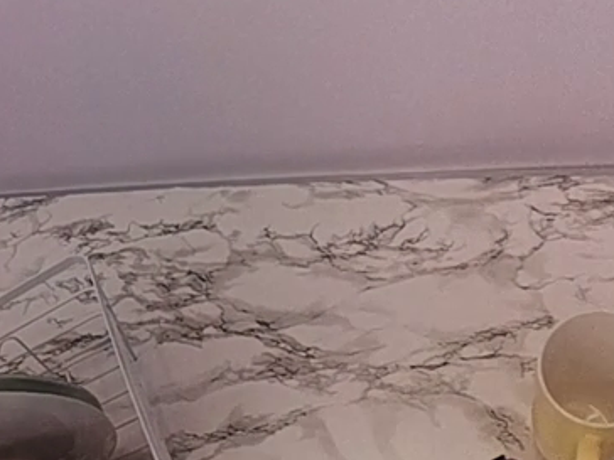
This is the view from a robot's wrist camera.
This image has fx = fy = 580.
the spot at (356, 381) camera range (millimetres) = 459
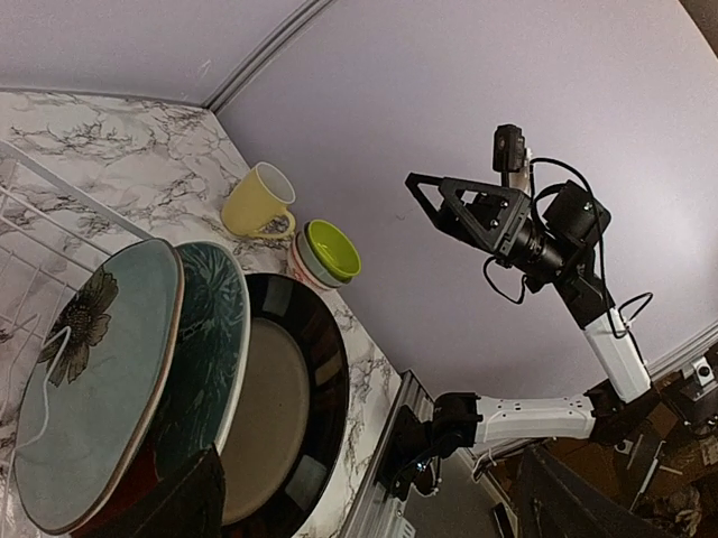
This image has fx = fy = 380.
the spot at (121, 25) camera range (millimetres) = 378
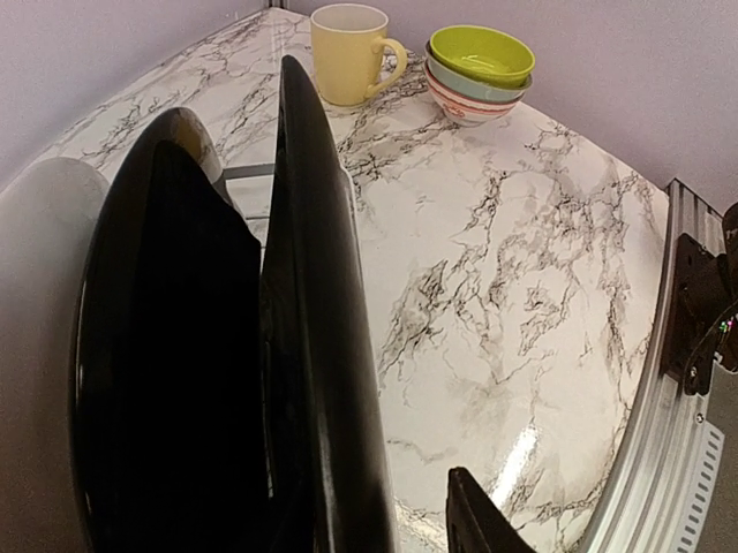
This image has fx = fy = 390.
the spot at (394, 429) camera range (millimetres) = 256
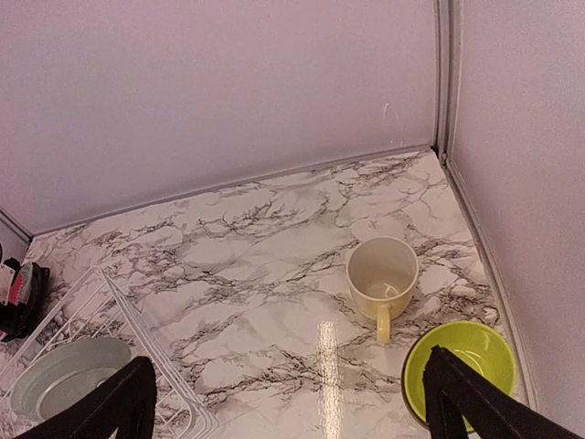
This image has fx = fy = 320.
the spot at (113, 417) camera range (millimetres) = 66
